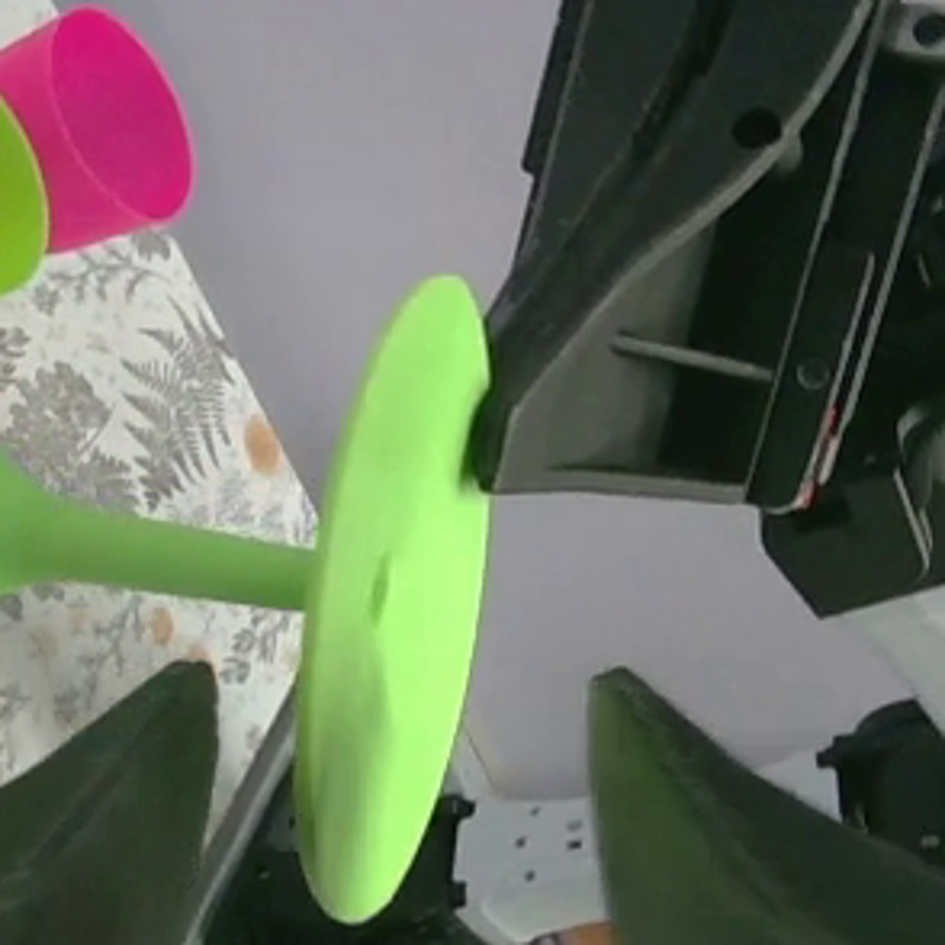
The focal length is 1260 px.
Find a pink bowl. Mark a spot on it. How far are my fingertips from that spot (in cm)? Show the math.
Where the fingertips would meet: at (394, 678), depth ≈ 14.9 cm
Pink bowl: at (91, 101), depth ≈ 49.8 cm
Ahead = object depth − fingertip depth = 49.8 − 14.9 = 34.9 cm
Right of the fingertips ≈ -13.0 cm
Down from the fingertips ≈ -18.6 cm
Distance = √(ahead² + right² + down²) = √(34.9² + (-13.0)² + (-18.6)²) = 41.6 cm
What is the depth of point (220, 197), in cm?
82.5
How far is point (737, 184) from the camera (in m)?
0.203
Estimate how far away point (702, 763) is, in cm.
10.8
